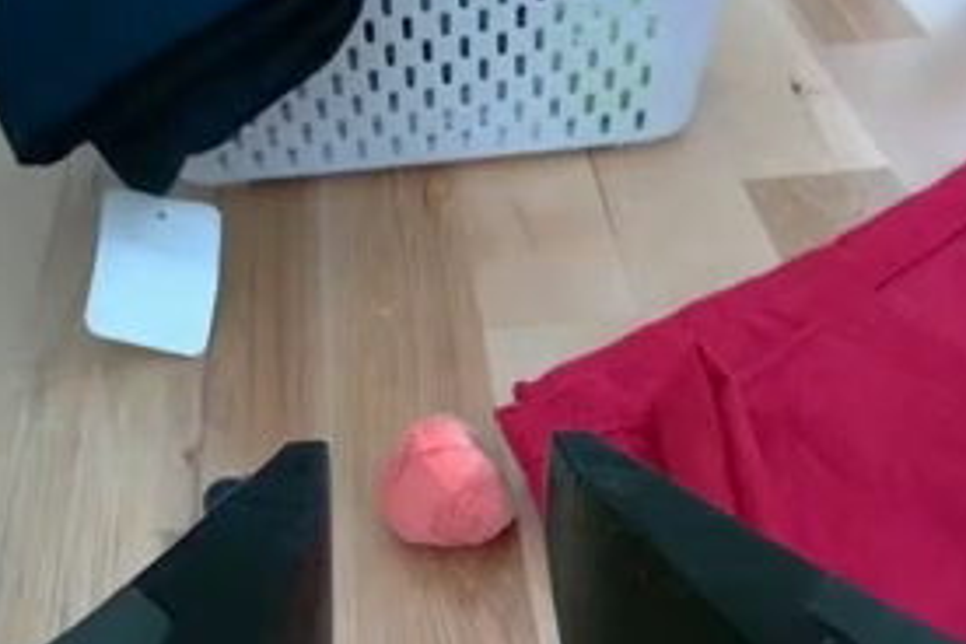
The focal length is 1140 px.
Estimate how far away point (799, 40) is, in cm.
41.3
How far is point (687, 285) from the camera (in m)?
0.321
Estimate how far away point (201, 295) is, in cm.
32.7
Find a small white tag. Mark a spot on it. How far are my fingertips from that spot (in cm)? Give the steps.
Where the fingertips would meet: at (430, 486), depth ≈ 11.0 cm
Small white tag: at (155, 281), depth ≈ 32.3 cm
Forward = object depth − fingertip depth = 32.3 − 11.0 = 21.3 cm
Right of the fingertips ≈ -5.8 cm
Down from the fingertips ≈ -2.1 cm
Straight-line distance = √(forward² + right² + down²) = √(21.3² + (-5.8)² + (-2.1)²) = 22.2 cm
